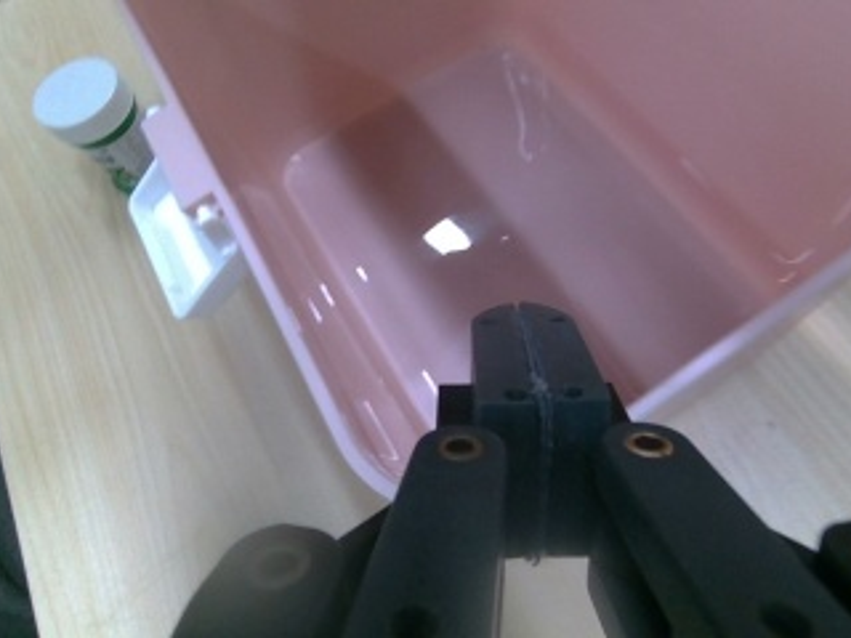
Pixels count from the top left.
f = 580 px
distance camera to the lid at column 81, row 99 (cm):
25.5
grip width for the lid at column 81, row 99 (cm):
3.8
